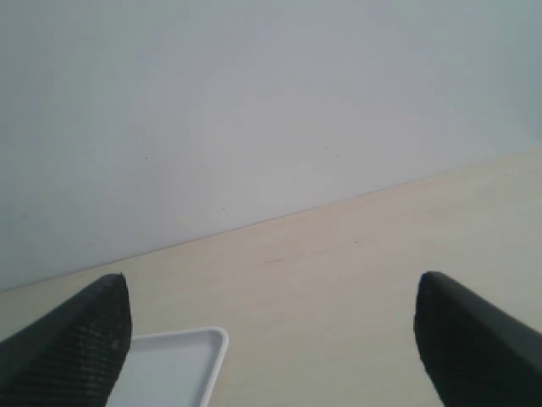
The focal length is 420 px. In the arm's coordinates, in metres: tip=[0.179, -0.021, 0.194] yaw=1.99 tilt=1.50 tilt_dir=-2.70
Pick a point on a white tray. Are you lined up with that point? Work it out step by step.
White tray: at (170, 369)
Where the gripper would land, going straight down: below the picture
Offset right in the picture ~ -0.178 m
Offset up in the picture ~ 0.232 m
Picture right, in the arm's axes = (cos(yaw), sin(yaw)) = (cos(1.99), sin(1.99)) = (-0.407, 0.913)
Picture up, in the arm's axes = (-sin(yaw), cos(yaw)) = (-0.913, -0.407)
Move = offset right * picture right + offset up * picture up = -0.178 * (-0.407, 0.913) + 0.232 * (-0.913, -0.407) = (-0.139, -0.257) m
Target = tip + move = (0.179, -0.021) + (-0.139, -0.257) = (0.040, -0.278) m
Length of the move = sqrt((-0.139)**2 + (-0.257)**2) = 0.292 m
Lined up (within 0.02 m)? 0.292 >= 0.02, so no
